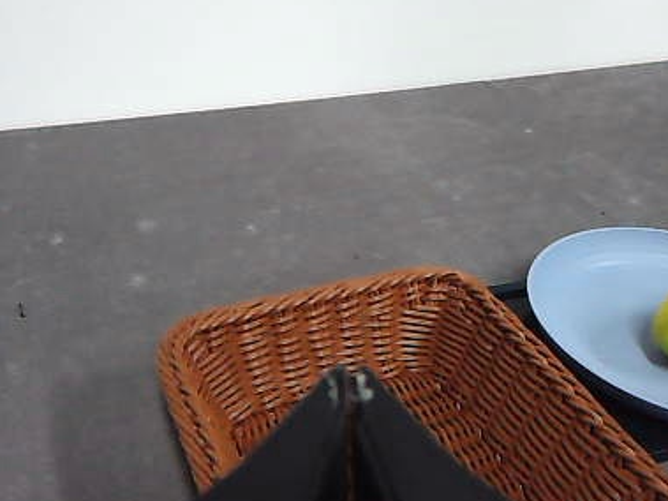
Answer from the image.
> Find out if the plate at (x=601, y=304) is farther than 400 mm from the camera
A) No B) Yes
B
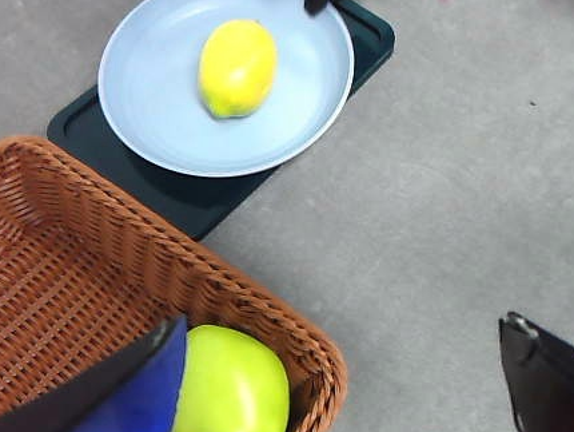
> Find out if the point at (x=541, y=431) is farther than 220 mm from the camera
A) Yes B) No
B
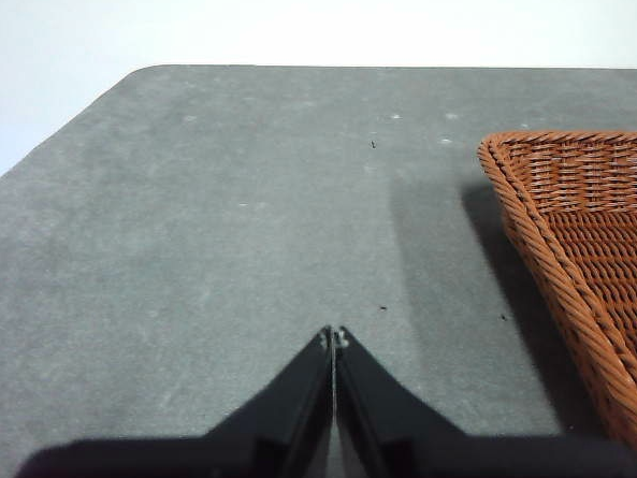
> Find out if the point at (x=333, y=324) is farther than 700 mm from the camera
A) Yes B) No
B
